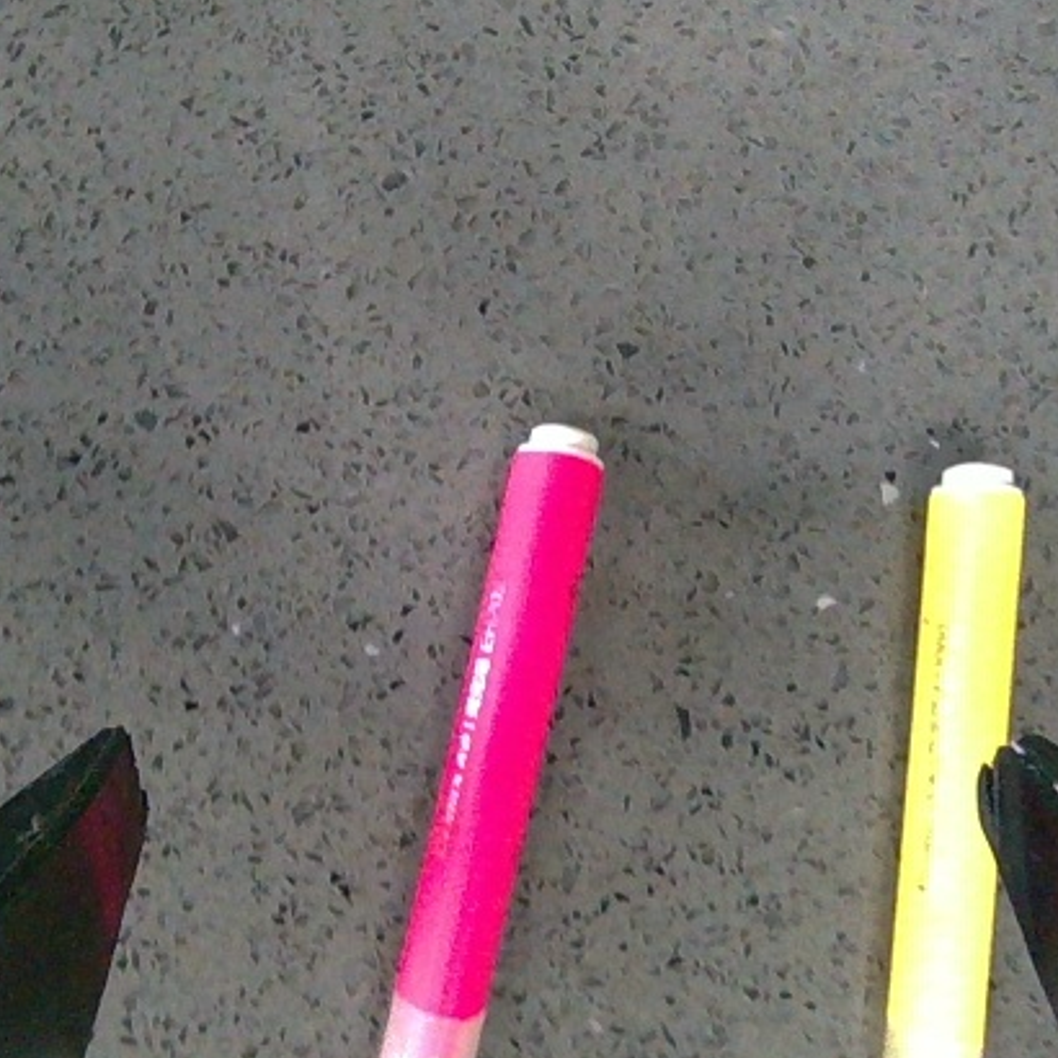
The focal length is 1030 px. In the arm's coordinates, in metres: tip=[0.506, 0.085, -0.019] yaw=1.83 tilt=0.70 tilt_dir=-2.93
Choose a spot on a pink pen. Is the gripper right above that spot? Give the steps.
Pink pen: pixel (509, 739)
Where the gripper would land: (491, 745)
Offset right in the image ≈ 0.003 m
Offset up in the image ≈ 0.000 m
Image right, in the arm's axes = (cos(yaw), sin(yaw)) = (cos(1.83), sin(1.83)) = (-0.256, 0.967)
Image up, in the arm's axes = (-sin(yaw), cos(yaw)) = (-0.967, -0.256)
Move = offset right · image right + offset up · image up = 0.003 · (-0.256, 0.967) + 0.000 · (-0.967, -0.256) = (-0.001, 0.003) m
Goal = tip + move = (0.506, 0.085) + (-0.001, 0.003) = (0.505, 0.088) m
Distance to move = √((-0.001)² + 0.003²) = 0.003 m
Lined up (within 0.02 m)? 0.003 < 0.02, so yes
